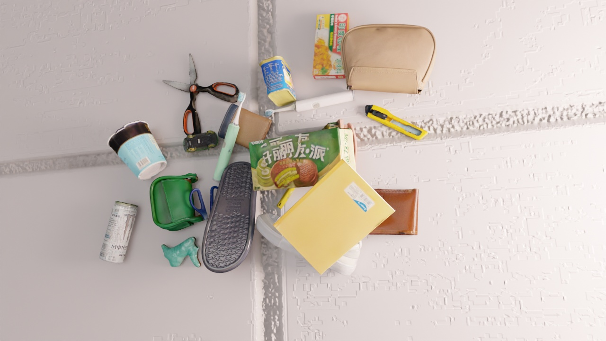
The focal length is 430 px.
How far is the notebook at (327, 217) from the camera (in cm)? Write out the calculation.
Edge pixels: (298, 251), (369, 184)
Actual size across the view ≈ 19.4 cm
Apparent size = sqrt((369 - 298)^2 + (251 - 184)^2) = 98 px
Depth = focal length * actual size / apparent size = 430 * 19.4 / 98 = 85.1 cm
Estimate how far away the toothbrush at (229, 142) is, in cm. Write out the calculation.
Edge pixels: (243, 93), (217, 181)
Actual size across the view ≈ 22.0 cm
Apparent size = sqrt((243 - 217)^2 + (181 - 93)^2) = 92 px
Depth = focal length * actual size / apparent size = 430 * 22.0 / 92 = 102.8 cm
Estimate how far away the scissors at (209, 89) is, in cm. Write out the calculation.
Edge pixels: (184, 131), (236, 86)
Actual size across the view ≈ 17.7 cm
Apparent size = sqrt((236 - 184)^2 + (131 - 86)^2) = 69 px
Depth = focal length * actual size / apparent size = 430 * 17.7 / 69 = 110.3 cm
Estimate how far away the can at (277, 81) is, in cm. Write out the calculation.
Edge pixels: (271, 57), (285, 105)
Actual size across the view ≈ 11.8 cm
Apparent size = sqrt((285 - 271)^2 + (105 - 57)^2) = 50 px
Depth = focal length * actual size / apparent size = 430 * 11.8 / 50 = 101.5 cm
